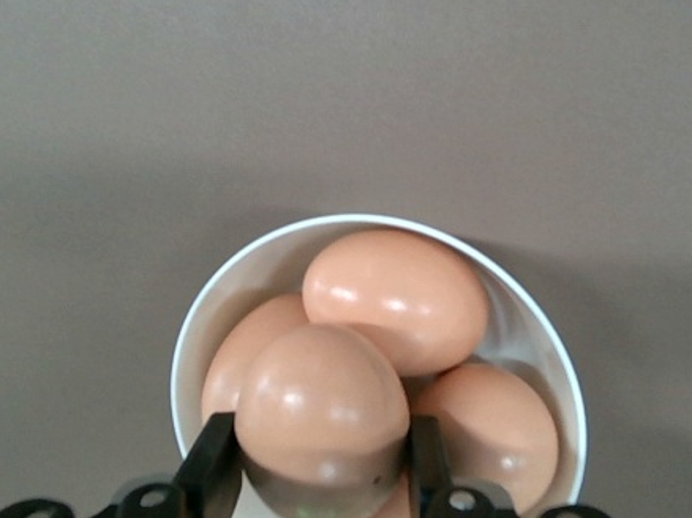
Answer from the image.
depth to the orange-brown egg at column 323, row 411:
14.0 centimeters
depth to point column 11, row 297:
25.6 centimeters
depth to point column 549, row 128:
18.9 centimeters
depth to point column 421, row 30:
19.3 centimeters
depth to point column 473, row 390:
16.4 centimeters
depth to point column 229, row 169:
22.0 centimeters
